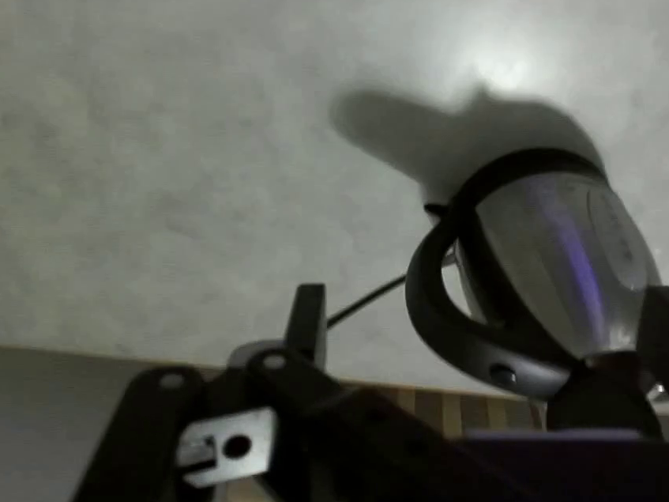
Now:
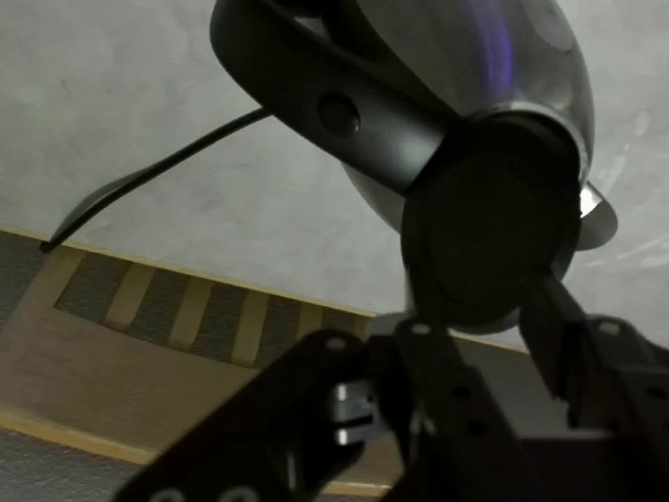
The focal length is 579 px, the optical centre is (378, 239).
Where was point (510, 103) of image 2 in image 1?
[606, 347]
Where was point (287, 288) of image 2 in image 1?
[432, 386]
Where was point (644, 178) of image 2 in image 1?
out of view
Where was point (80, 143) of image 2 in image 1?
[279, 311]
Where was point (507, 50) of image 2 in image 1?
[601, 303]
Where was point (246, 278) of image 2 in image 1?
[400, 382]
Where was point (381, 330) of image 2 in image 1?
on the gripper
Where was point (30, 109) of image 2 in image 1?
[246, 295]
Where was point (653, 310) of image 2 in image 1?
out of view
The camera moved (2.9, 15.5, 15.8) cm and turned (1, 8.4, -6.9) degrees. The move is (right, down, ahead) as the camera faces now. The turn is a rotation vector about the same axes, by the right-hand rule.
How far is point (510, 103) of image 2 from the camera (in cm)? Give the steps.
Match in image 1: (606, 347)
Lens distortion: small
Corrected for the turn = (606, 347) rotated by (-1, -8.4, 6.9) degrees = (499, 373)
Shift in y = 373 - 103 = 270 px
Pixels from centre = 373 - 239 = 134 px
Depth = (focal length * move down - pixels from centre * move ahead) / shift = (579 * 15.5 - 134 * 15.8) / 270 = (8974.5 - 2117.2) / 270 = 6857.3 / 270 = 25.4 cm
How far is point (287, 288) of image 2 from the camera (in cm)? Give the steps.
Match in image 1: (432, 386)
Lens distortion: small
Corrected for the turn = (432, 386) rotated by (-1, -8.4, 6.9) degrees = (328, 397)
Shift in y = 397 - 288 = 109 px
Pixels from centre = 397 - 239 = 158 px
Depth = (focal length * move down - pixels from centre * move ahead) / shift = (579 * 15.5 - 158 * 15.8) / 109 = (8974.5 - 2496.4) / 109 = 6478.1 / 109 = 59.4 cm
